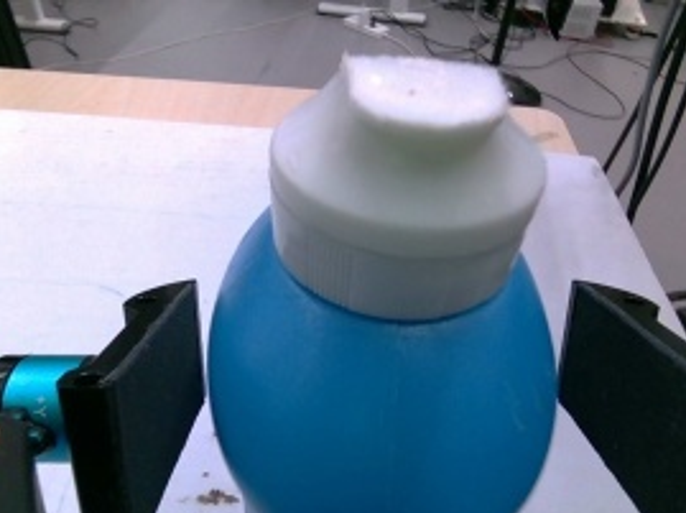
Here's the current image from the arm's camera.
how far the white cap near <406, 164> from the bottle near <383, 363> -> 24mm
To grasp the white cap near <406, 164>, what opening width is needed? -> 29mm
